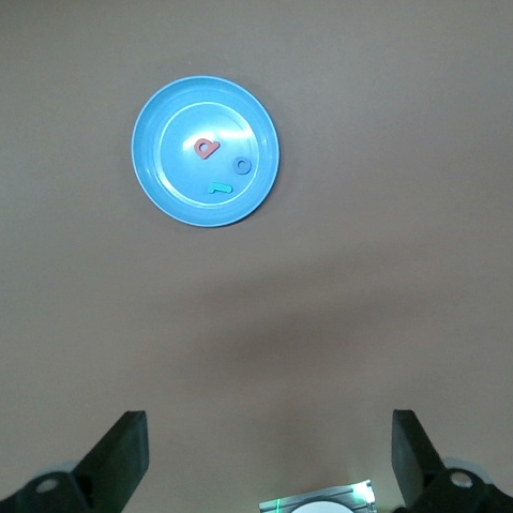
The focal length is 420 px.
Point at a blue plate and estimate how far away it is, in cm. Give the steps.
Pixel: (205, 139)
Edge pixels: (205, 76), (205, 226)
Apparent size = 226 - 76 = 150 px
Actual size ≈ 19.9 cm
Distance = focal length * actual size / apparent size = 420 * 19.9 / 150 = 55.7 cm
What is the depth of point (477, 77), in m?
0.577
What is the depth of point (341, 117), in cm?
58.0
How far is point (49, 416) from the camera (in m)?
0.650
